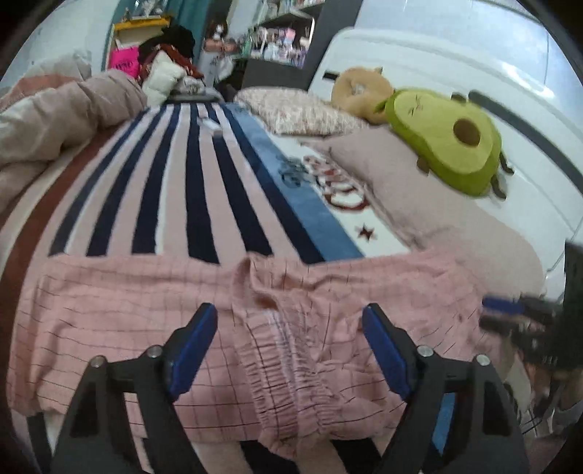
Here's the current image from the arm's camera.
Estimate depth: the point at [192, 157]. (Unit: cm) around 41.3 cm
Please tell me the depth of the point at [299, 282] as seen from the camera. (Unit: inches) around 8.0 in
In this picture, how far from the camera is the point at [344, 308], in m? around 0.194 m
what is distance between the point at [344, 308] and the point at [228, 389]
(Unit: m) around 0.121 m
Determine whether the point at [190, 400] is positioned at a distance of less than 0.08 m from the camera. no
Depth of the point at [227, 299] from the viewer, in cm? around 18.9 cm
